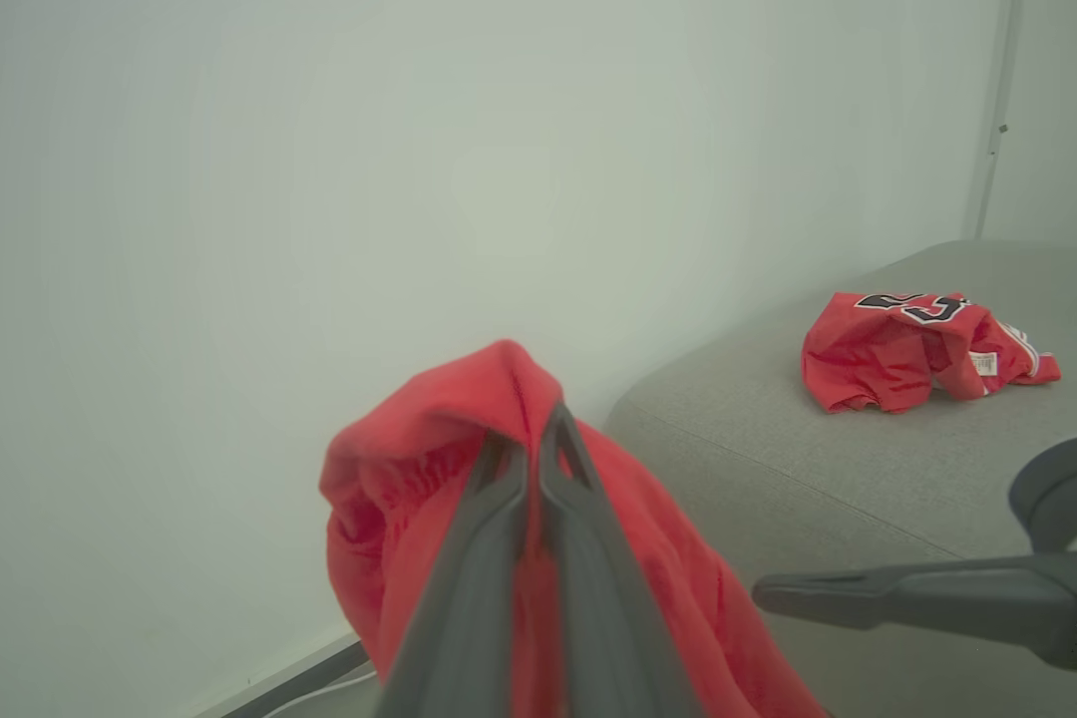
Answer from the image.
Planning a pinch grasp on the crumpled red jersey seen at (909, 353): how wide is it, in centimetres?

9.2cm.

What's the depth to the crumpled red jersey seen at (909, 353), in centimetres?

45.4cm.

